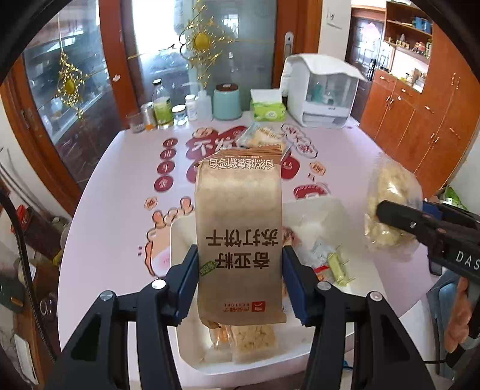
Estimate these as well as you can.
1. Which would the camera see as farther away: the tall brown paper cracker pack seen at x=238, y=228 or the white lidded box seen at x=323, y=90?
white lidded box
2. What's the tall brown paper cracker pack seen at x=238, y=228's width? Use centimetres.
5.2
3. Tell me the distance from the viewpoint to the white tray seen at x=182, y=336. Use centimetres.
18.8
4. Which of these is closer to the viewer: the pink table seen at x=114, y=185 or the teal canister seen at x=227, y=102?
pink table
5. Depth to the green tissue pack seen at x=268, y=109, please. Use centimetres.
62.6
